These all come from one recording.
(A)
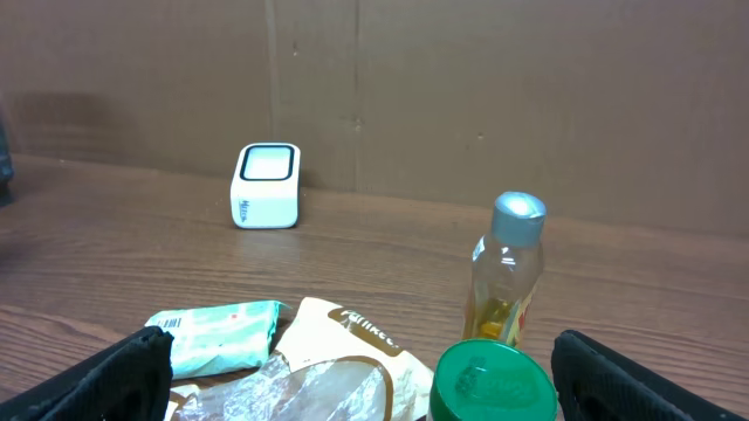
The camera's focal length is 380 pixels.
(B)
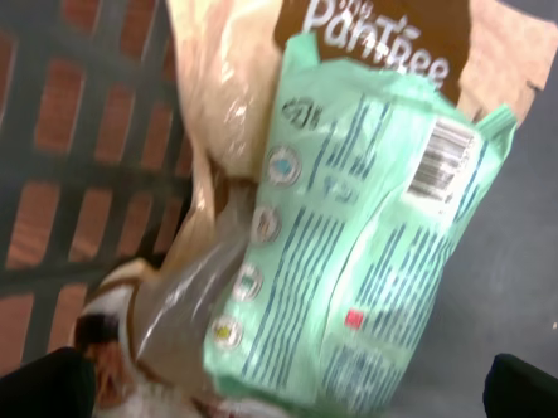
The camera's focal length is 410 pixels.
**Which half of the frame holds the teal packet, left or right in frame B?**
Right

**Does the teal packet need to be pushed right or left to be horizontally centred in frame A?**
Right

